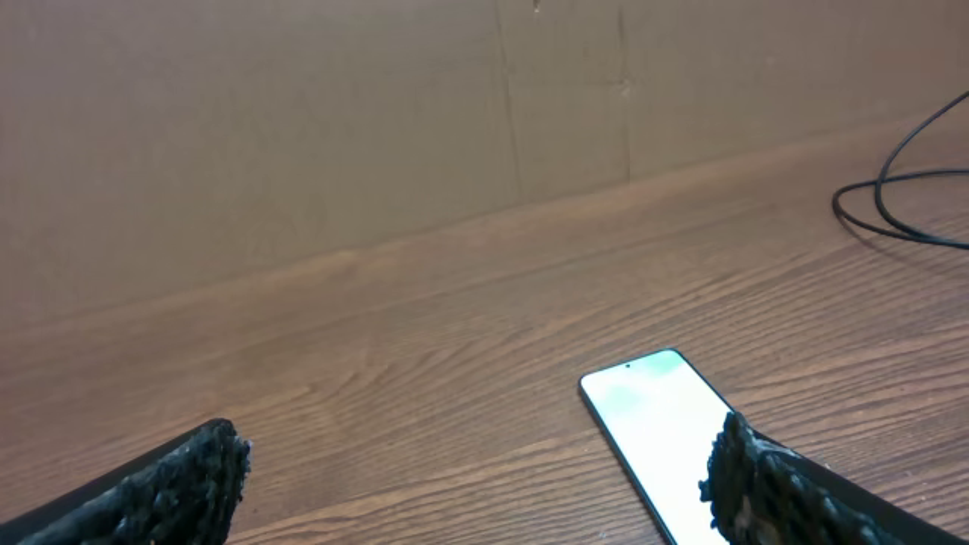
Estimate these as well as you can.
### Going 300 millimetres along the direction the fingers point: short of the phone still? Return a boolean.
False

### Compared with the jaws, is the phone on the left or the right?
Right.

